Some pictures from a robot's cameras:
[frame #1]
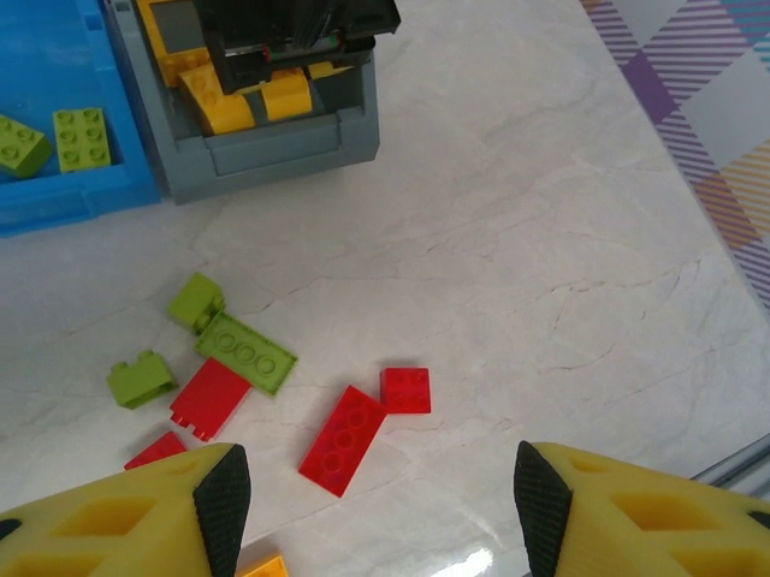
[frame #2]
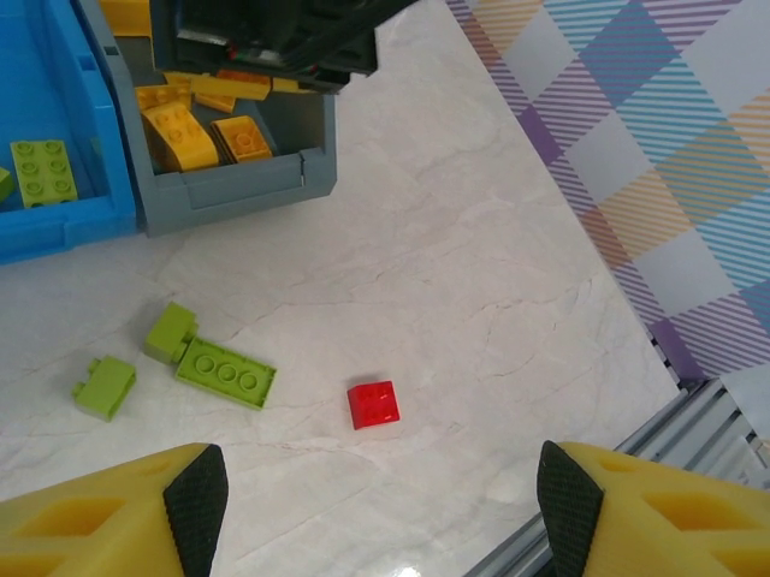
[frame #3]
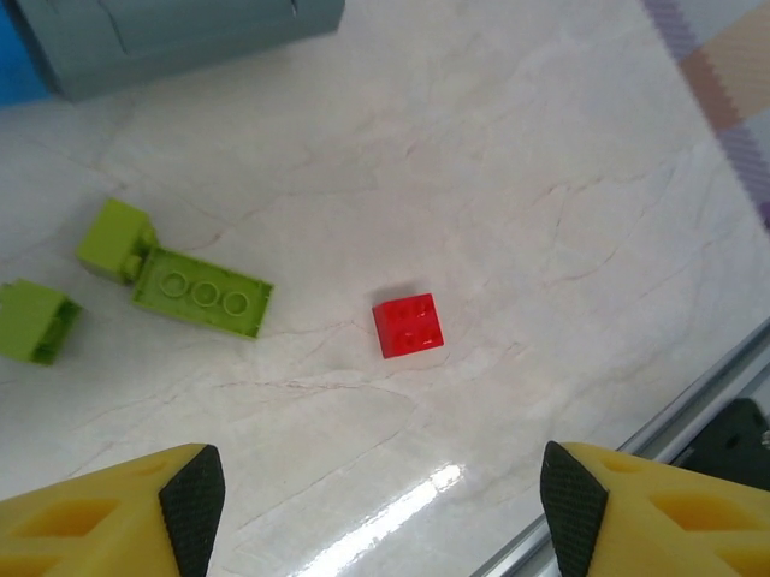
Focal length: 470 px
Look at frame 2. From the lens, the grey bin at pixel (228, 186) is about 13 inches away.
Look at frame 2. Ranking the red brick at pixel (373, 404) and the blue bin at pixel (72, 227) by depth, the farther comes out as the red brick.
